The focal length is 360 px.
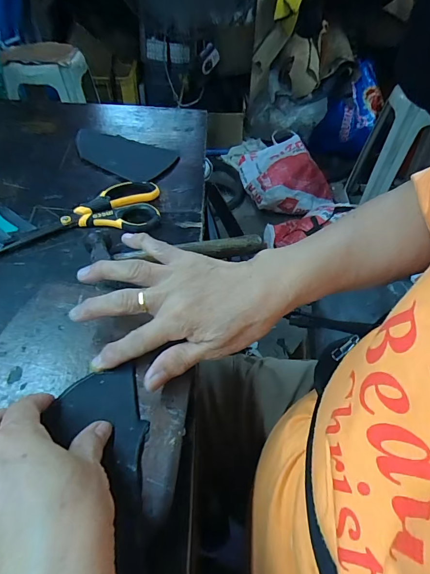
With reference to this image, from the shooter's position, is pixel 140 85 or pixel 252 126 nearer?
pixel 252 126

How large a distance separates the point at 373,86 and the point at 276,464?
6.350ft

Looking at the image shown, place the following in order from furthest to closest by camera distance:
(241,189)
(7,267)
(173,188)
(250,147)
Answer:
1. (250,147)
2. (241,189)
3. (173,188)
4. (7,267)

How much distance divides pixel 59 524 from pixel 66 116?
628mm

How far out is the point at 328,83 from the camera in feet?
5.46

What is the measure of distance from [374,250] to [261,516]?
23.6cm

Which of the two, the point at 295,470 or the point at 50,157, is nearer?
the point at 295,470

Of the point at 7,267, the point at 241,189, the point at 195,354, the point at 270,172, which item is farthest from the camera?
the point at 241,189

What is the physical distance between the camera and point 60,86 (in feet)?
4.25

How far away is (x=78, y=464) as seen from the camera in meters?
0.19

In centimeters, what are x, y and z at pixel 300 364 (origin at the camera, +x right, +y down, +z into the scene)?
(10.5, 9.5, 44.1)

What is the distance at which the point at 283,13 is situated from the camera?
146.3 centimetres

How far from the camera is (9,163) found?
1.698 feet

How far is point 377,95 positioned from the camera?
171.8 cm

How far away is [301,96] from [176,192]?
153.5 centimetres

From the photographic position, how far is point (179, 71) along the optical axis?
190.1cm

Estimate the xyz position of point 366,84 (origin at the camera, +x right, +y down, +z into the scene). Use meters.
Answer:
(0.734, -0.977, 1.688)

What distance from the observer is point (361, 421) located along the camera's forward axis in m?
0.20

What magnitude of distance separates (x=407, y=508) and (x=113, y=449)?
183mm

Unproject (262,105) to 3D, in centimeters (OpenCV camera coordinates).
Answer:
(23.9, -90.3, 175.8)

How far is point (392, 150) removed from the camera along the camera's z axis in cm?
125.5

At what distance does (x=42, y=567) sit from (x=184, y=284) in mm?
180

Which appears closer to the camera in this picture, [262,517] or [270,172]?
[262,517]
